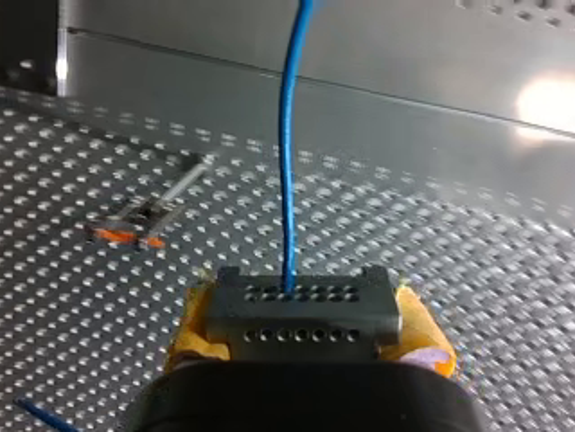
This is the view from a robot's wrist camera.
| the spot at x=511, y=135-the black multi-hole connector at x=302, y=315 closer to camera | black multi-hole connector at x=302, y=315 |
| d(the spot at x=191, y=198, the black multi-hole connector at x=302, y=315) (millimeters) | 322 |
| camera depth of the spot at x=101, y=386 (millimeters) | 498 |
| Euclidean distance the spot at x=128, y=200 to the spot at x=124, y=301 (millimeters) | 92 |
| Euclidean distance the spot at x=60, y=224 to the spot at x=101, y=386 (millimeters) | 158 |
| sensor-to-spot at x=96, y=143 distance (millimeters) | 427 |
| distance from the spot at x=511, y=135 to the spot at x=96, y=143 (millimeters) | 314 |
